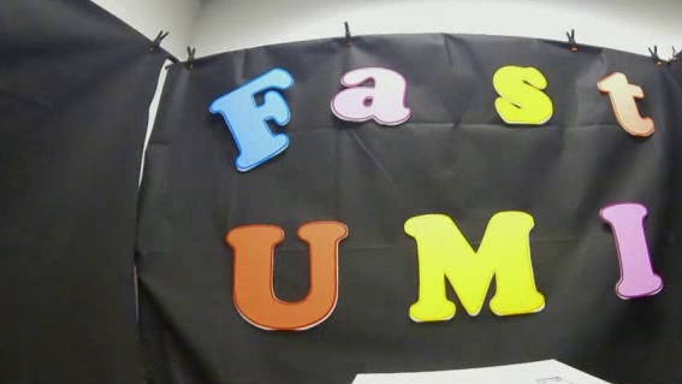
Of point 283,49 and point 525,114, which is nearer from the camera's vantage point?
point 525,114

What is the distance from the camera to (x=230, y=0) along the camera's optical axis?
185.3 cm

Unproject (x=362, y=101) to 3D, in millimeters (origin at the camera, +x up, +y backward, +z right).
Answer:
(300, -1092, 57)

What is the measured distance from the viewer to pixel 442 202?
942 millimetres

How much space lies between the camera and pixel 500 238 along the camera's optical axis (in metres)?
0.878

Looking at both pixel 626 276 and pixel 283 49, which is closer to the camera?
pixel 626 276

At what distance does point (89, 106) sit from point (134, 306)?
59.6 centimetres

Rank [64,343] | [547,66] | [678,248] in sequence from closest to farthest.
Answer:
[64,343]
[678,248]
[547,66]

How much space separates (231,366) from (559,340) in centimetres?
79.4

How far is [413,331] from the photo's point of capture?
811mm

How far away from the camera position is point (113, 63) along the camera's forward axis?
0.917 metres

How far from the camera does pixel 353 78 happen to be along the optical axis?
44.52 inches

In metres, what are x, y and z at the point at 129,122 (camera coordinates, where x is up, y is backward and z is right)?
(0.248, -0.954, -0.592)

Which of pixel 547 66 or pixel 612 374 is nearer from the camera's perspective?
pixel 612 374

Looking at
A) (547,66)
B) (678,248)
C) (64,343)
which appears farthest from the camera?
(547,66)

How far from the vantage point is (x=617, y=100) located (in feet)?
3.170

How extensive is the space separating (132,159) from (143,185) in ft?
0.296

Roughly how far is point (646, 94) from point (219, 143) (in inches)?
53.31

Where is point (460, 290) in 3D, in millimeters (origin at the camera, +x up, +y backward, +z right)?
(-257, -837, 278)

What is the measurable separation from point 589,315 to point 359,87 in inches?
37.40

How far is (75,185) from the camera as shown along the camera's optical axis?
0.765m

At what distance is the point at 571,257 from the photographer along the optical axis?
0.815 metres

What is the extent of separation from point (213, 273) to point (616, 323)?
3.346 feet
